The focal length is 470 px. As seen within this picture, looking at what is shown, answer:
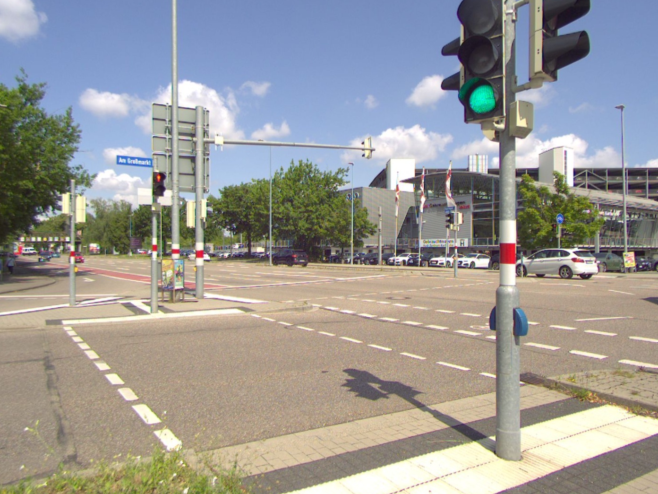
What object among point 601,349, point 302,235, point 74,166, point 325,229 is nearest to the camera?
point 601,349

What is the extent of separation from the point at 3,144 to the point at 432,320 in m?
30.5

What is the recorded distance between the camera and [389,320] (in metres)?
9.65

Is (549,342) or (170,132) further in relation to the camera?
(170,132)

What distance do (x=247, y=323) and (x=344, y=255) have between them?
45.8 m

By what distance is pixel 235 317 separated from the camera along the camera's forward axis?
389 inches

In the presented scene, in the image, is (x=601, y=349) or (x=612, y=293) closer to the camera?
(x=601, y=349)

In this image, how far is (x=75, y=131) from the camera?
35.1 m

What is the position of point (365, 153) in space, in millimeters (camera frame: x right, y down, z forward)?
(1598, -3948, 20635)

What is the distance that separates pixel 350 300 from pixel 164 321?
550 centimetres

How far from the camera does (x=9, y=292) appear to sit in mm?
17894

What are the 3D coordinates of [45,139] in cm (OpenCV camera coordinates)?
(-1844, -674, 2922)

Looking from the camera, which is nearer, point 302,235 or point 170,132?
point 170,132

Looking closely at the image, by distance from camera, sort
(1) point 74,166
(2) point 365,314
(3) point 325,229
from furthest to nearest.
1. (3) point 325,229
2. (1) point 74,166
3. (2) point 365,314

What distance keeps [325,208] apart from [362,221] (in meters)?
4.93

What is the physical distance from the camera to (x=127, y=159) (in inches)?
414

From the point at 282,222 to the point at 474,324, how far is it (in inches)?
2003

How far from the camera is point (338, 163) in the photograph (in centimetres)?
5991

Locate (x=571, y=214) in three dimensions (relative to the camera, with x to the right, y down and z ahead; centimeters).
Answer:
(1687, -220, 3349)

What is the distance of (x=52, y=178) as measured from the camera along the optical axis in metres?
30.5

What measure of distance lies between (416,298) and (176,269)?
7.16 metres

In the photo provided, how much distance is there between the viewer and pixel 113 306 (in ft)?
38.8

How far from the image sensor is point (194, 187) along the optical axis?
50.5ft
